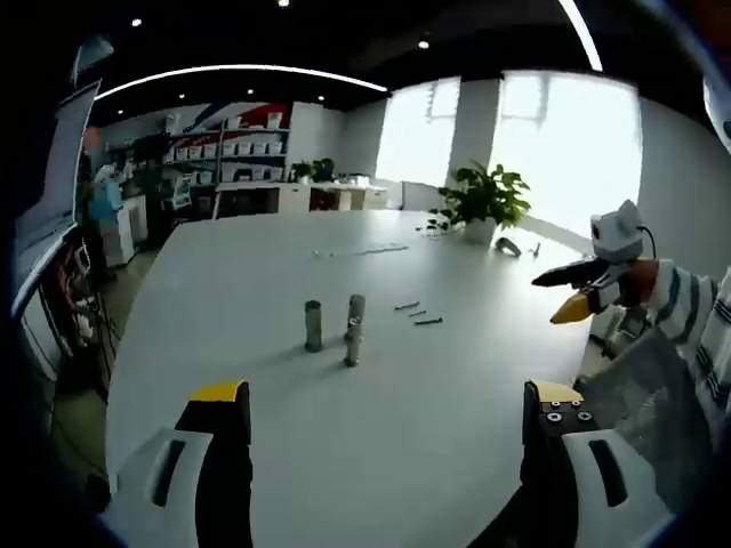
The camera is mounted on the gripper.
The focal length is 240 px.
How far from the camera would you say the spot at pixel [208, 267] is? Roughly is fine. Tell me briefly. The depth is 41cm.
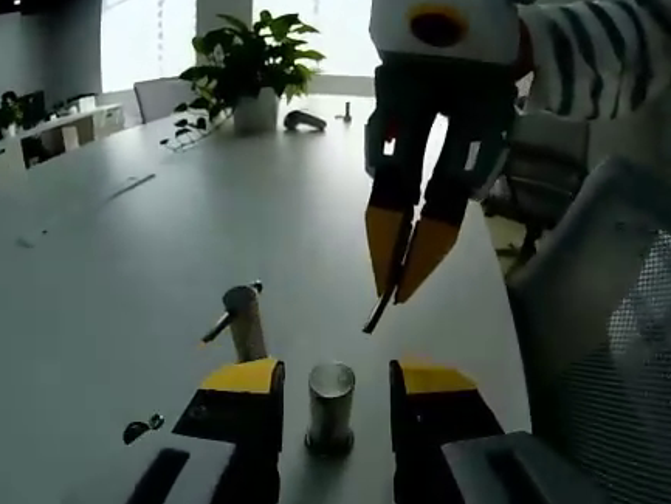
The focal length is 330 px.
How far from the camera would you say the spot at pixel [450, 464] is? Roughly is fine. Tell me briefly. The depth is 6cm.
